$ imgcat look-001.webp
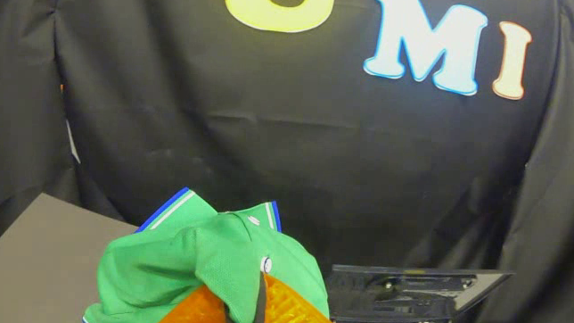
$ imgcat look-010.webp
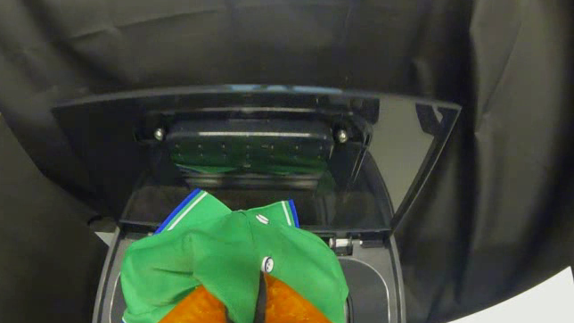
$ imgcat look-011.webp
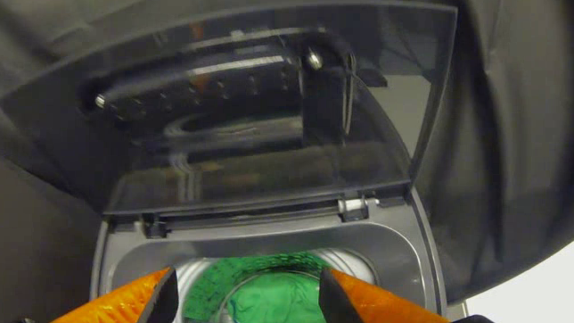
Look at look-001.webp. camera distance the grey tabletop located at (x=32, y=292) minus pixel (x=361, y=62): -524 millimetres
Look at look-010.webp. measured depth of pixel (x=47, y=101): 671 millimetres
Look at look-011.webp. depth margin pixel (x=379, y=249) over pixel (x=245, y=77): 134 millimetres
